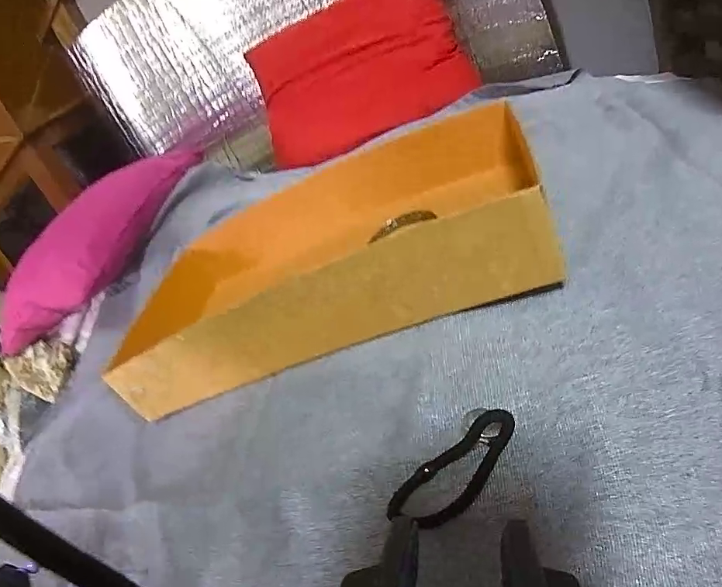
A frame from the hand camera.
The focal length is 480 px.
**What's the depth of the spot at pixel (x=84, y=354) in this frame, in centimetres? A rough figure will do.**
70 centimetres

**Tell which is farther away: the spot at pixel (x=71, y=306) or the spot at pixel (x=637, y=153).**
the spot at pixel (x=71, y=306)

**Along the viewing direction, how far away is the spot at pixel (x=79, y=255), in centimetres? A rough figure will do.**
62 centimetres

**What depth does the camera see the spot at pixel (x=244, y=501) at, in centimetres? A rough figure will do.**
25 centimetres

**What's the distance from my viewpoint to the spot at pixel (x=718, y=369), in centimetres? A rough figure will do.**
16 centimetres

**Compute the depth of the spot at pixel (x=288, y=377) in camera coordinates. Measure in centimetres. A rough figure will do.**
32 centimetres

